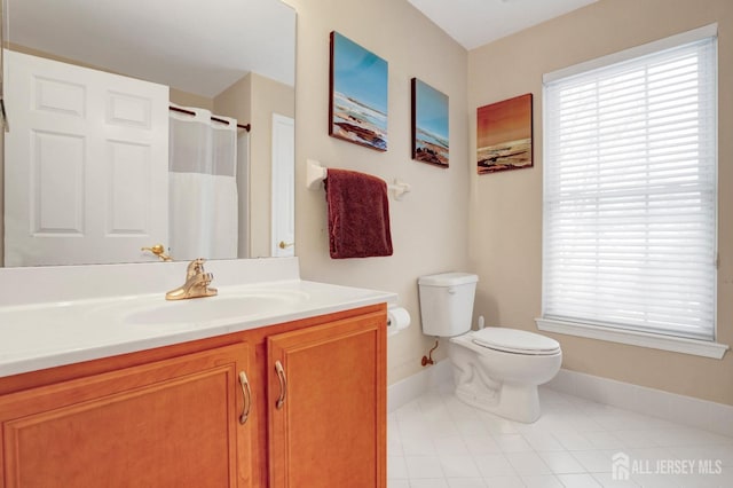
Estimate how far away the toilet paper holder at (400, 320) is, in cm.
142.5
